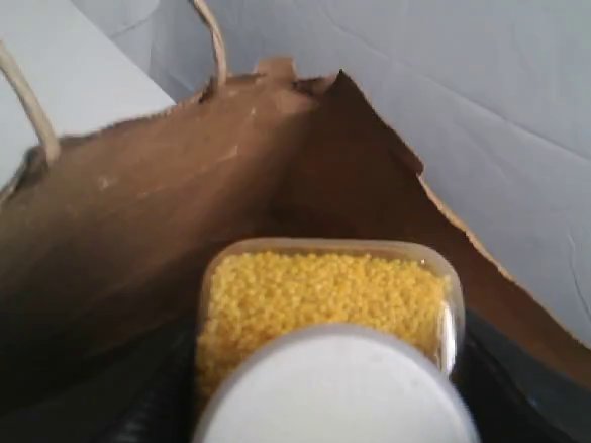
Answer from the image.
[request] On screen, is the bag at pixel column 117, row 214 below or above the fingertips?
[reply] Above.
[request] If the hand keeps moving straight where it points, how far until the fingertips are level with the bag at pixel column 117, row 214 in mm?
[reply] 89 millimeters.
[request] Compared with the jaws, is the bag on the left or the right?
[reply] Left.
